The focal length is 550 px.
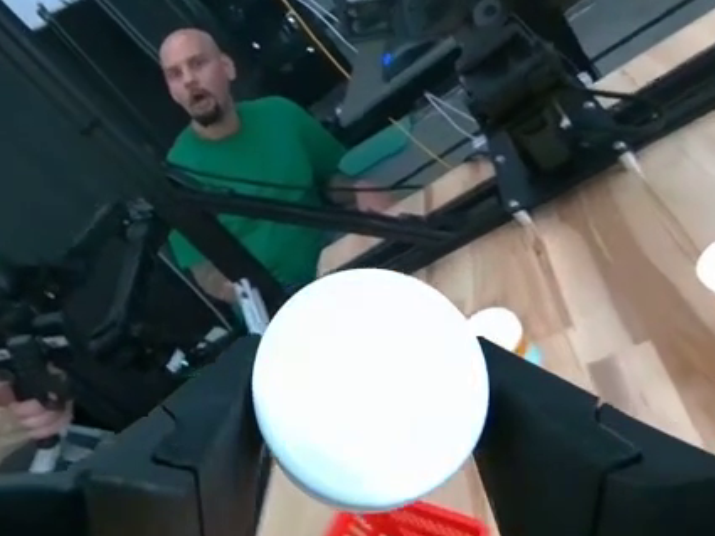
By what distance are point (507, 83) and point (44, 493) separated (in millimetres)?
518

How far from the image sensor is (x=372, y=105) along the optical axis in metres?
1.040

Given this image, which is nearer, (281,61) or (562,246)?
(562,246)

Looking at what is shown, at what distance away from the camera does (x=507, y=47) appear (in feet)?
1.618

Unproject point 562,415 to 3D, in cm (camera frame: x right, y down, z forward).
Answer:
(2.7, 1.9, 7.3)

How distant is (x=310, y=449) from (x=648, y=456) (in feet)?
0.137

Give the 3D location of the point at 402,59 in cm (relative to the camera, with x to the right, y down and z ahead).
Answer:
(8.5, -39.9, 104.7)

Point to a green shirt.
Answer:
(259, 160)

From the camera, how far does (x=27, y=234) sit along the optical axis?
6.875 feet

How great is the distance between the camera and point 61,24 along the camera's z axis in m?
2.412

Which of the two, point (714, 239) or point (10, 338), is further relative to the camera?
point (10, 338)

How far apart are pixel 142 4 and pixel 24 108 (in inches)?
34.44

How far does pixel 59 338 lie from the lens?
1.835 feet

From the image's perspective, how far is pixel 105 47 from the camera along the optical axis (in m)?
2.493

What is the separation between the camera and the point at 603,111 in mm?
559

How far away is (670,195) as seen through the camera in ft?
1.525
